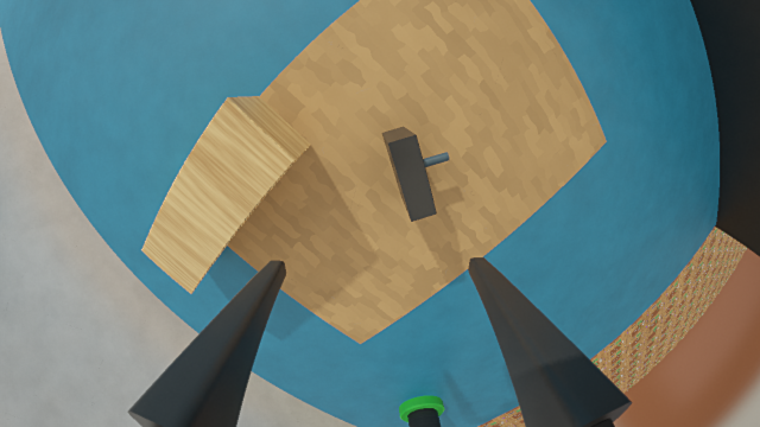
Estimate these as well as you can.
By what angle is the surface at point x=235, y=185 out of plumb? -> approx. 90 degrees
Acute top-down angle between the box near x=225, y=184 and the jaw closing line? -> approx. 44 degrees
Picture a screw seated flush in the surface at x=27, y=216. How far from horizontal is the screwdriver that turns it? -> approx. 0 degrees
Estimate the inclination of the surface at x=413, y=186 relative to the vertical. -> approx. 90 degrees
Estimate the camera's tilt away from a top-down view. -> approx. 24 degrees
